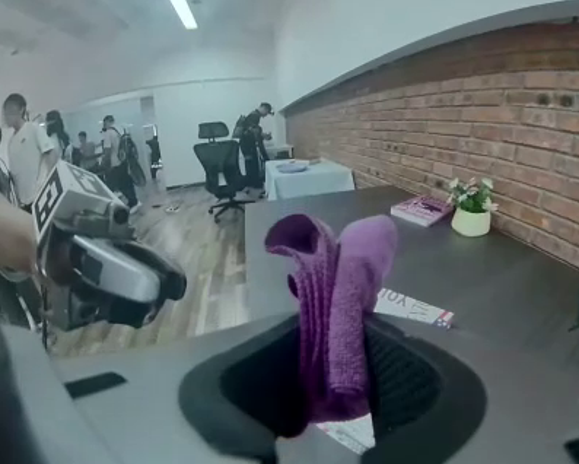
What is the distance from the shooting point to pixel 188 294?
1625mm

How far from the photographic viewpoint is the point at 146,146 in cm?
398.5

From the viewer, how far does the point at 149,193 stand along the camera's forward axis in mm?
4113

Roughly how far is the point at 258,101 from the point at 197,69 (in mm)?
1341

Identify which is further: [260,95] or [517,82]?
[260,95]

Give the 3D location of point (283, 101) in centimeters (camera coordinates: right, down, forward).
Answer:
(-15.5, -206.7, 318.0)

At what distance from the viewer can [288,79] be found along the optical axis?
267.7 centimetres

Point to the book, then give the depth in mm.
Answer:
(410, 308), 332 mm

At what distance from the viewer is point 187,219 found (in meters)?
2.91

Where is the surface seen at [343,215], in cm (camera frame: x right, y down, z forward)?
(19.9, -6.1, 80.0)

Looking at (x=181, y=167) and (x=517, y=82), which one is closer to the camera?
(x=517, y=82)

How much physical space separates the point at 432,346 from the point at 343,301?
0.04 metres

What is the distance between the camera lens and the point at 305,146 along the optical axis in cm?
281.9

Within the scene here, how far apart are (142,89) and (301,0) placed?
3.47 meters

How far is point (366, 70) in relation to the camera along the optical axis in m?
1.06

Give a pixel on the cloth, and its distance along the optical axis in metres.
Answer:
(337,305), 0.096 metres

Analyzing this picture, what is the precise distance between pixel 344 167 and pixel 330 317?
1726 mm

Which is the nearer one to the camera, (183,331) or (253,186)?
(183,331)

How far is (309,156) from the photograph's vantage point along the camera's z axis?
2.68m
